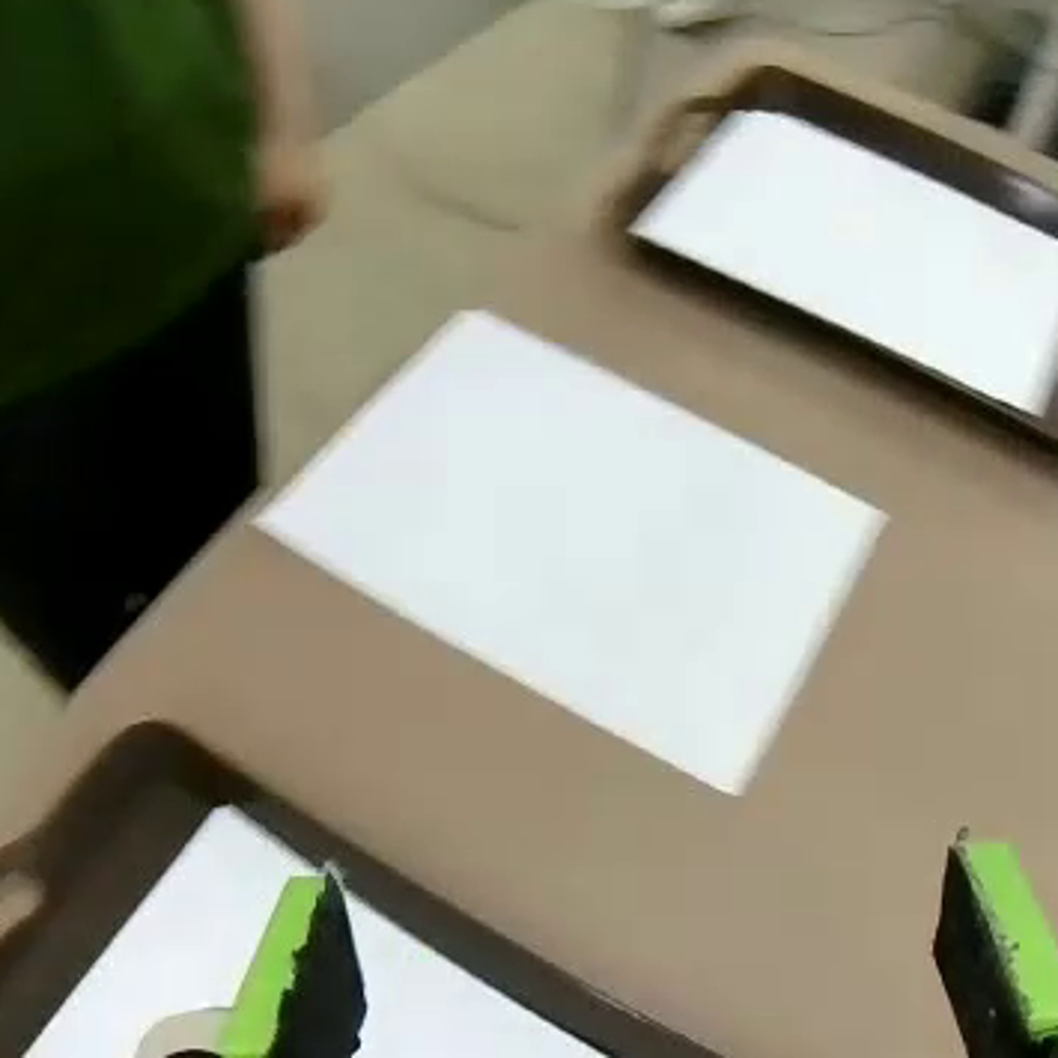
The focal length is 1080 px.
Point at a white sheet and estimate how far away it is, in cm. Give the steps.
Location: (612, 549)
Edge pixels: (355, 419), (812, 657)
Size in pixels = sqrt((812 - 355)**2 + (657 - 419)**2) = 515 px
True size ~ 29.7 cm
Depth = focal length * true size / size in pixels = 1080 * 29.7 / 515 = 62.3 cm
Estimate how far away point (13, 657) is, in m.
1.390
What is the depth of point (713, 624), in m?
0.579
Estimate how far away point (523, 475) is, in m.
0.618
